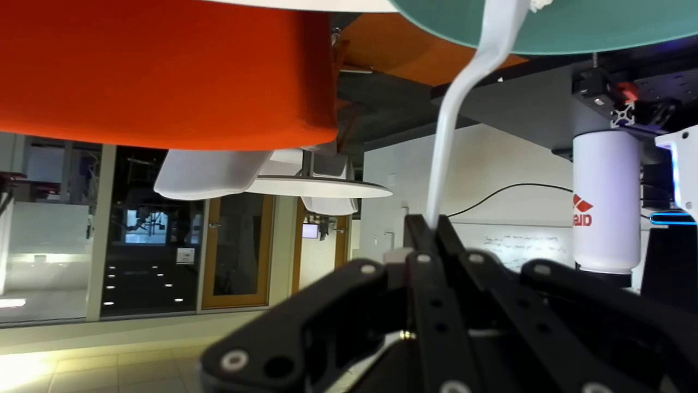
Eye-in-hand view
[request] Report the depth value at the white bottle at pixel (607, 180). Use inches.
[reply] It's 23.8 in away.
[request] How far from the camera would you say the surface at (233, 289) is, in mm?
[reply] Roughly 4801 mm.
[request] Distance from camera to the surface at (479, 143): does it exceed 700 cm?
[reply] Nope.
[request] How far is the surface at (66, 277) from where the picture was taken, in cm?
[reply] Estimated at 417.0 cm.
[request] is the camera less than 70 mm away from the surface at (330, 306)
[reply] Nope.
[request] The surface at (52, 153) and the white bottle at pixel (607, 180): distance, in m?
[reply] Close to 4.893 m.
